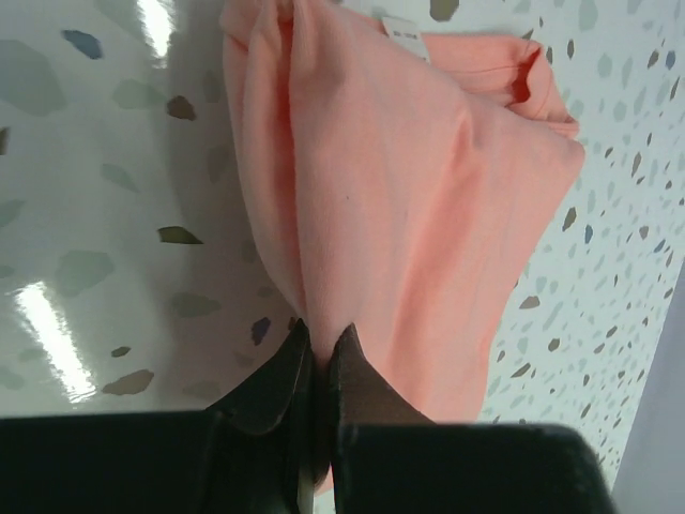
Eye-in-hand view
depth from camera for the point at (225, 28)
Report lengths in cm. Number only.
14.4
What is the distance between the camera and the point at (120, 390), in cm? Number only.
18.6
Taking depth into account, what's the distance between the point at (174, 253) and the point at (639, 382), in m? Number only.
0.638
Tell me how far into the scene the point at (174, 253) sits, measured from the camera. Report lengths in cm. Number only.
17.8
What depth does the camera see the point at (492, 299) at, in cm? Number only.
26.4
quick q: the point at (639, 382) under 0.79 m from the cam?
yes
